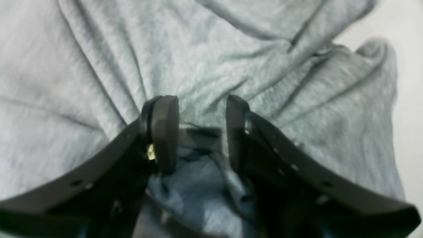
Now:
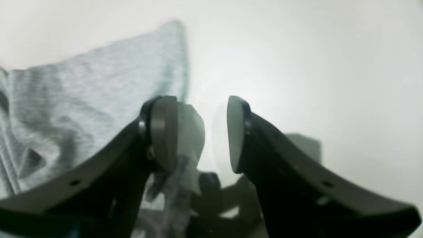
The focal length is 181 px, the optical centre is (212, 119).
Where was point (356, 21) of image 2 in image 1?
out of view
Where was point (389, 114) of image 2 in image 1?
out of view
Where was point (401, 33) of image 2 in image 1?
out of view
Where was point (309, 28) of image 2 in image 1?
out of view
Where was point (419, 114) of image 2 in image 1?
out of view
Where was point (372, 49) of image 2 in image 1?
out of view
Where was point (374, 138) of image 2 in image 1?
out of view
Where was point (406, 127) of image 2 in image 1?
out of view
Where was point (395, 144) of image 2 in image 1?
out of view
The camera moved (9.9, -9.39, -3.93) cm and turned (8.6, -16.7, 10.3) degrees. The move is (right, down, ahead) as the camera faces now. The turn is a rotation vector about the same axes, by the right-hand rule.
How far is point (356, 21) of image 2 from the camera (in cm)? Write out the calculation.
Match in image 1: out of view, so can't triangulate
Depth by eye ≈ 10.5 cm
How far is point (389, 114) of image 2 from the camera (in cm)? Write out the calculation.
Match in image 1: out of view, so can't triangulate
Depth by eye ≈ 10.0 cm
